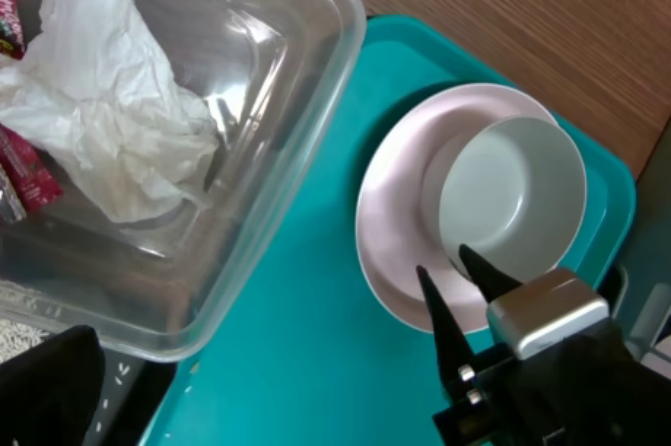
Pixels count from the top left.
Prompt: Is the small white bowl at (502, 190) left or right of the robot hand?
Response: Right.

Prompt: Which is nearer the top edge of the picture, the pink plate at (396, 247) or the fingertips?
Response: The pink plate at (396, 247).

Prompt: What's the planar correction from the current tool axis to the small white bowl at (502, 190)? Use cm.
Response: Right 13.2cm, then down 9.3cm.

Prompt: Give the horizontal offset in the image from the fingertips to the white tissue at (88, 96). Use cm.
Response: Left 12.4cm.

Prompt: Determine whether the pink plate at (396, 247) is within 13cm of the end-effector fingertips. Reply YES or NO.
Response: NO.

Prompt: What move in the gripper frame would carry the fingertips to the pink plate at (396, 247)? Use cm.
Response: Right 4.7cm, then down 11.9cm, then forward 21.9cm.

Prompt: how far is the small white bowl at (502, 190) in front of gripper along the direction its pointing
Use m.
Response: Approximately 0.257m.

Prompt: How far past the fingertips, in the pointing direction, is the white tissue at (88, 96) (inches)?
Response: Approximately 6.5in.

